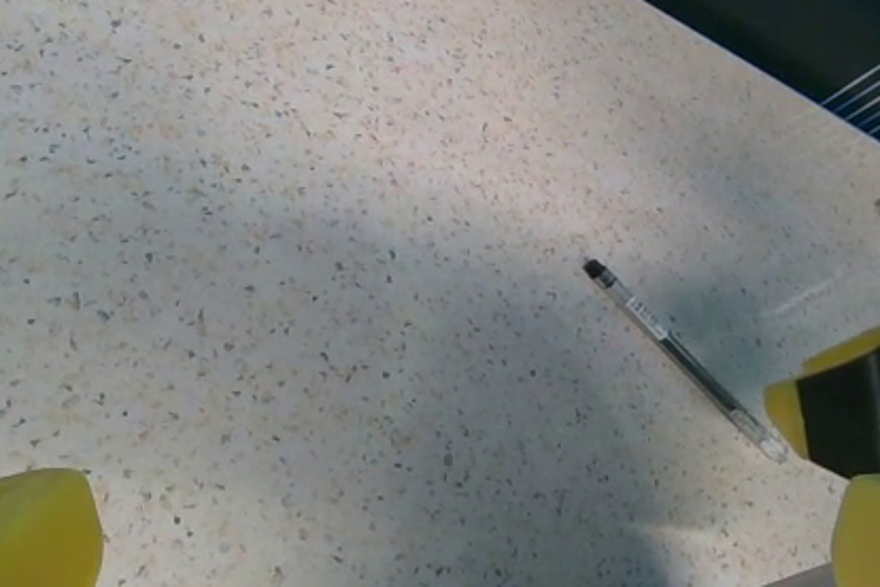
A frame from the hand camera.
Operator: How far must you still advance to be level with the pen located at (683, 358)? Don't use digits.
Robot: twenty-seven centimetres
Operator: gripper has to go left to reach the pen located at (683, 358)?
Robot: no
